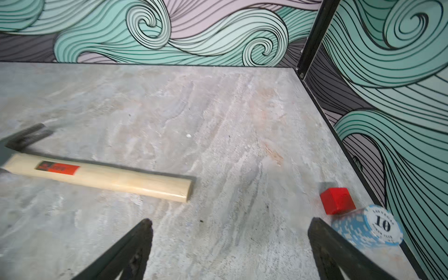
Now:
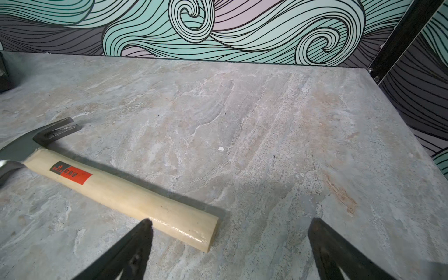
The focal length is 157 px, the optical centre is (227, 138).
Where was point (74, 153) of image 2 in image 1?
[52, 155]
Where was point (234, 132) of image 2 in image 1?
[198, 122]
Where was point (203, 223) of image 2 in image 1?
[181, 184]
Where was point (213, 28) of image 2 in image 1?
[171, 36]
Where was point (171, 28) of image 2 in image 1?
[130, 36]
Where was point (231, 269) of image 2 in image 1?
[204, 210]
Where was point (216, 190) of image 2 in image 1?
[188, 164]
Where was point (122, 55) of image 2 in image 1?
[78, 61]
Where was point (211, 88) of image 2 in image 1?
[175, 89]
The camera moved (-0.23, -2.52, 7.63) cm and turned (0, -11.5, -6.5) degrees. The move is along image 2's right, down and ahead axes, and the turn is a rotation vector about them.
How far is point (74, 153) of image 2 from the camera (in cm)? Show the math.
Match in image 1: (52, 155)
Lens distortion: small
Corrected for the turn = (52, 155) rotated by (0, 11.5, 6.5) degrees = (110, 137)
Disparity in x = 110 - 74 = 36 px
Pixels from centre = 110 - 227 = -117 px
Depth = (focal length · move right - pixels from centre · move ahead) / disparity = (157 · (-0.23) - (-117) · 7.63) / 36 = (-36.11 - (-892.71)) / 36 = 856.6 / 36 = 23.8 cm
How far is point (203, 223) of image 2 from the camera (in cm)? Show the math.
Match in image 1: (181, 184)
Lens distortion: small, but non-square pixels can throw off triangulation
Depth by eye ≈ 16.4 cm
